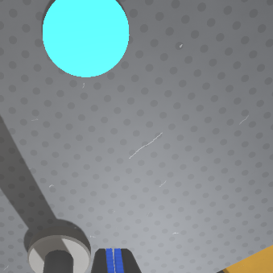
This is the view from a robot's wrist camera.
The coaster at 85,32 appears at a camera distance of 340 millimetres.
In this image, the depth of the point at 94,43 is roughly 347 millimetres.
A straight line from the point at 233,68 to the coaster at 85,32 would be 166 millimetres long.
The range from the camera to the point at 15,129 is 383 millimetres.
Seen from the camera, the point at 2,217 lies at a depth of 440 millimetres.
